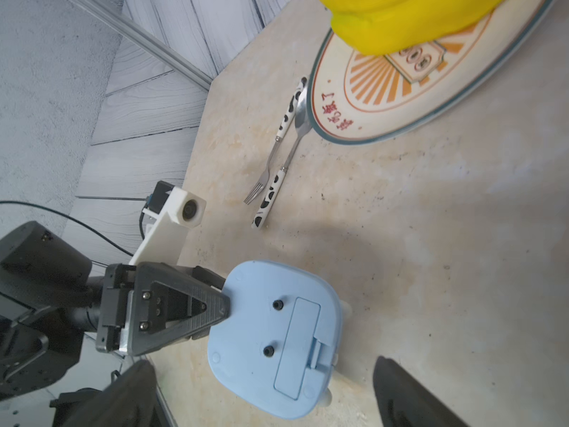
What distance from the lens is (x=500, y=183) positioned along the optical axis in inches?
6.12

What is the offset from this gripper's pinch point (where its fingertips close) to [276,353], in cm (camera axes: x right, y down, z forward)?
(0.2, 2.8, 5.7)

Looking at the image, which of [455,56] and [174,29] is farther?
[174,29]

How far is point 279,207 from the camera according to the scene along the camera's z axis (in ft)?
0.983

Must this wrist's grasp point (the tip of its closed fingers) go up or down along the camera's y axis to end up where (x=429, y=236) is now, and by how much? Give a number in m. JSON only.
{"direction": "up", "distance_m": 0.040}

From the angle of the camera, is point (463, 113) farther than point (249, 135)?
No

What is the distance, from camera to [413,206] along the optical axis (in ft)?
0.613

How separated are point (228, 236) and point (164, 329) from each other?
0.695ft

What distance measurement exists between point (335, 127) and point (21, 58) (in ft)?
2.268

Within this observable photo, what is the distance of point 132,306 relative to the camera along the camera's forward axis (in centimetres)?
16.7

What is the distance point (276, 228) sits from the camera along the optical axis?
0.292 meters

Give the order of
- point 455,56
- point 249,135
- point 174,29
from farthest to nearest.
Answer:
point 174,29
point 249,135
point 455,56

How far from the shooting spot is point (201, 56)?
0.636 metres

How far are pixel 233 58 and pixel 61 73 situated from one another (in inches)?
15.62

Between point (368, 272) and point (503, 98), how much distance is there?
136 mm

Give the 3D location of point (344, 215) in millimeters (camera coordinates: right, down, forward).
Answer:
(55, 2, 228)

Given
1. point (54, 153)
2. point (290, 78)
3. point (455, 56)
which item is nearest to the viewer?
point (455, 56)

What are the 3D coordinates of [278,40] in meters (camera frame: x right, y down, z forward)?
(-0.012, -0.280, 0.433)

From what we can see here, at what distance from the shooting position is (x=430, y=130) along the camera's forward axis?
19.6 centimetres

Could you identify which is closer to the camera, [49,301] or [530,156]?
[530,156]

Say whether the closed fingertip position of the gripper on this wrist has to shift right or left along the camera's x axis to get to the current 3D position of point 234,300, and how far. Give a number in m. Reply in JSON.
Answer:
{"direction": "left", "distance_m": 0.029}

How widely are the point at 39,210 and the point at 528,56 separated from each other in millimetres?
773

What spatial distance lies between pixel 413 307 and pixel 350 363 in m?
0.063

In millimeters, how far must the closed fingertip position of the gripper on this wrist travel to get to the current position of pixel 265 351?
66

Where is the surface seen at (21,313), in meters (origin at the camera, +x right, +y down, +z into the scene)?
(-0.209, 0.074, 0.169)

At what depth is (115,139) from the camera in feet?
1.914

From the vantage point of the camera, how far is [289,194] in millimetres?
293
